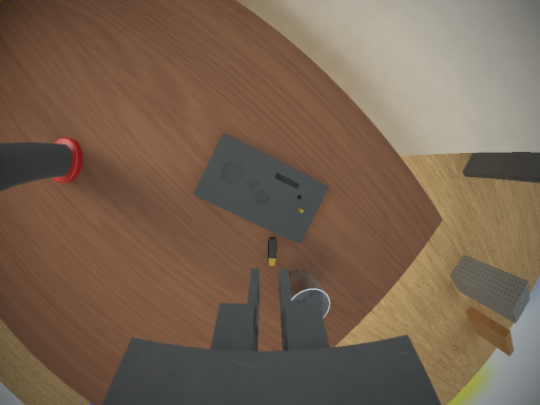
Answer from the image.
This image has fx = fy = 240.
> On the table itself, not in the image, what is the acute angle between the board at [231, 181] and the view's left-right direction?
About 27 deg.
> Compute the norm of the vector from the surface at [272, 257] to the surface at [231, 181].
About 15.4 centimetres.
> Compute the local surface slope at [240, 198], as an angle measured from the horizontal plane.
About 0 deg.
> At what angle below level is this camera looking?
About 79 deg.
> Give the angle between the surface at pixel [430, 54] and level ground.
About 90 deg.
